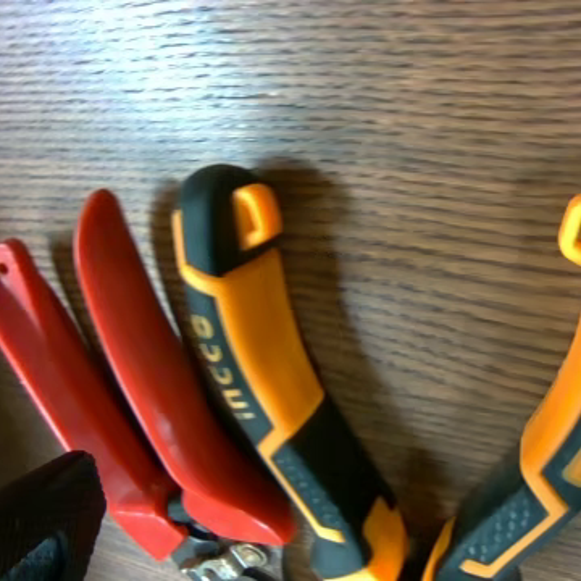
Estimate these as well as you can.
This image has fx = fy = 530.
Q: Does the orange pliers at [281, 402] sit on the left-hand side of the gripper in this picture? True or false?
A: True
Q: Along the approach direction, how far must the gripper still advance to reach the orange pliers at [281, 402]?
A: About 1.0 cm
